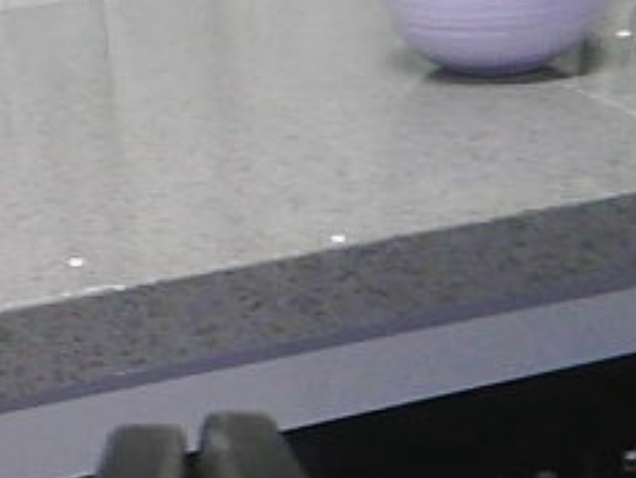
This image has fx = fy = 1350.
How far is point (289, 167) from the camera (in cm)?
65.7
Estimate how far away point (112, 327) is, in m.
0.54
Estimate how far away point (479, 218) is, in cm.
57.1
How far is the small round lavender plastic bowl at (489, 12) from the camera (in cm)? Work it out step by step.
Real size ≈ 11.5 cm
Edges: (392, 12), (602, 12)
Apparent size = 602 − 392 = 210 px
Depth = focal length × real size / apparent size = 1350 × 11.5 / 210 = 73.9 cm
